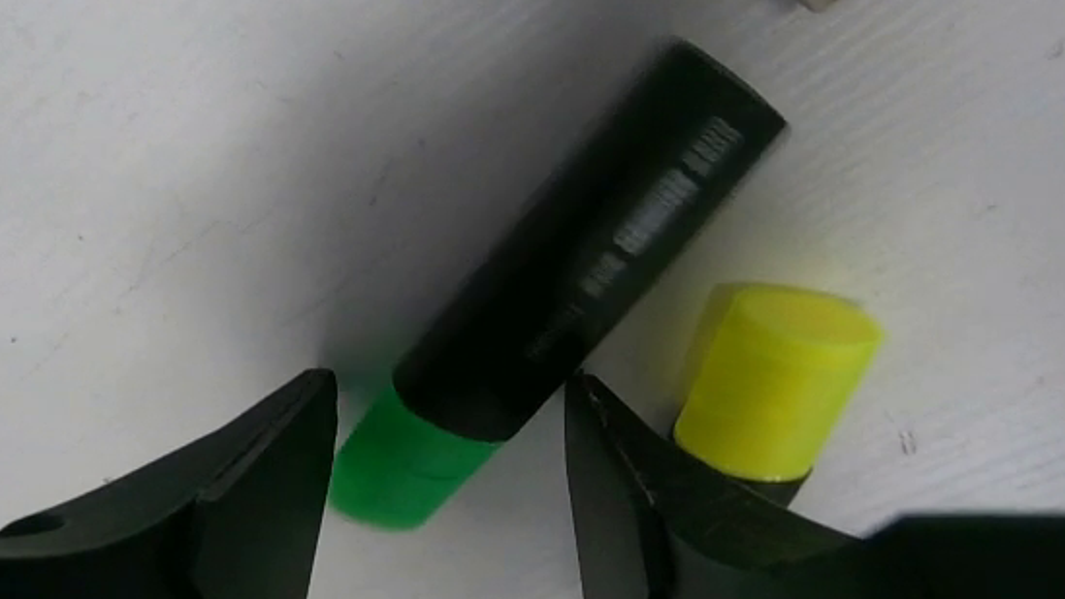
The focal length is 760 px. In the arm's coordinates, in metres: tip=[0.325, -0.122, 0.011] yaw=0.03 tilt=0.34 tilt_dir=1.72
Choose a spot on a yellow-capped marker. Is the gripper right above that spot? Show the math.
Yellow-capped marker: at (788, 357)
Going straight down, the gripper lands at: (446, 391)
Gap right in the image ≈ 0.059 m
Gap up in the image ≈ 0.019 m
Image right, in the arm's axes = (cos(yaw), sin(yaw)) = (cos(0.03), sin(0.03)) = (1.000, 0.030)
Image up, in the arm's axes = (-sin(yaw), cos(yaw)) = (-0.030, 1.000)
Move = gap right × image right + gap up × image up = 0.059 × (1.000, 0.030) + 0.019 × (-0.030, 1.000) = (0.058, 0.021) m
New position = tip + move = (0.325, -0.122) + (0.058, 0.021) = (0.383, -0.101) m
Length of the move = √(0.058² + 0.021²) = 0.062 m
Lined up (within 0.02 m)? 0.062 ≥ 0.02, so no
